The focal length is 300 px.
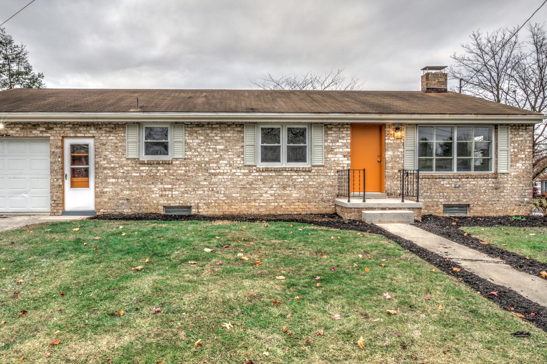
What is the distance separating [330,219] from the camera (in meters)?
8.31

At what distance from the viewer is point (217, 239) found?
17.1 ft

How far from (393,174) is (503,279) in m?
5.78

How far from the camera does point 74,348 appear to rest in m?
2.04

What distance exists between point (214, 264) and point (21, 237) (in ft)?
12.8

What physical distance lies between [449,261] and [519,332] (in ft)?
6.53

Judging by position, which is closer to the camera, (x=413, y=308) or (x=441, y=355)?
(x=441, y=355)

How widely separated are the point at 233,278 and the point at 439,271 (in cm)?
275

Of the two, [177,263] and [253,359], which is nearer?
[253,359]

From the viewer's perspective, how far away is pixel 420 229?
690cm

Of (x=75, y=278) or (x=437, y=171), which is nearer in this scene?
(x=75, y=278)

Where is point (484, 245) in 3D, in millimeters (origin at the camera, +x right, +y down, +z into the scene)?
(3810, 1178, 5783)

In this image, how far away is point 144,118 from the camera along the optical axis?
8.27 metres

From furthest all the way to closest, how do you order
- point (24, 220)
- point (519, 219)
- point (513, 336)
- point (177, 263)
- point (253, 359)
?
point (519, 219), point (24, 220), point (177, 263), point (513, 336), point (253, 359)

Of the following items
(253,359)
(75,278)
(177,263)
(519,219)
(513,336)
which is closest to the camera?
(253,359)

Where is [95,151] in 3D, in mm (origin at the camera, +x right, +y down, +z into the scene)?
(-5284, -892, 8253)

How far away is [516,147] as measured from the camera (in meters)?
10.1

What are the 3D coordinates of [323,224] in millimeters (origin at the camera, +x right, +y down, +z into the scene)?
(1177, 1060, 7419)

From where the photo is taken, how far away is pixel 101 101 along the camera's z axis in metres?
9.33

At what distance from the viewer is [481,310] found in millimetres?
3031

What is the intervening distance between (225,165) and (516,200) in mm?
9147

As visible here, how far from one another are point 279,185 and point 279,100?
3.35 m

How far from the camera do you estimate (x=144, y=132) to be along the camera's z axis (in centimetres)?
859
